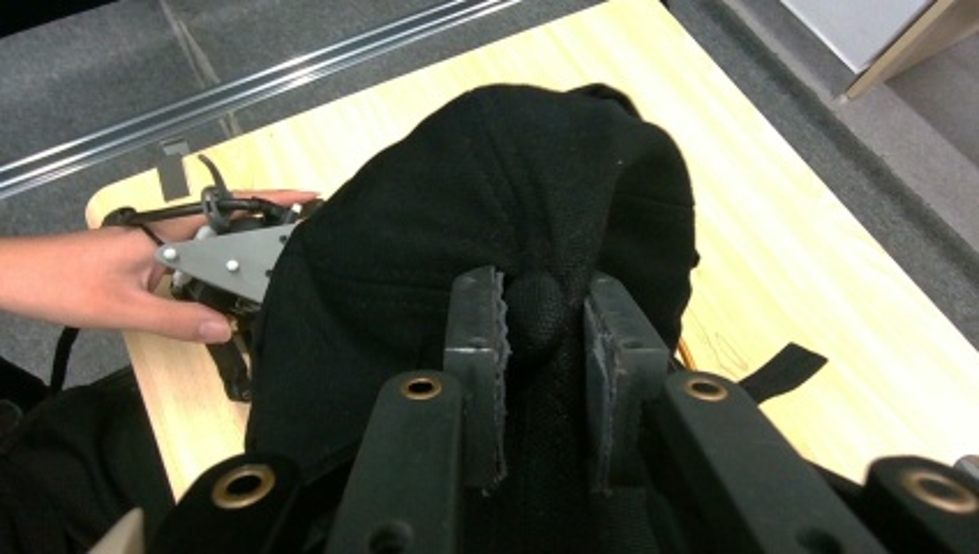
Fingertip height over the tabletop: 27.7 cm
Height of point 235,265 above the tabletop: 13.9 cm
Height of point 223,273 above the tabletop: 13.9 cm
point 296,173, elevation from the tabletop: 0.0 cm
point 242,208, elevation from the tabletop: 12.2 cm
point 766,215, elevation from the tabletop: 0.0 cm
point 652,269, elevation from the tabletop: 23.7 cm
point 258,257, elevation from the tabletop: 13.2 cm
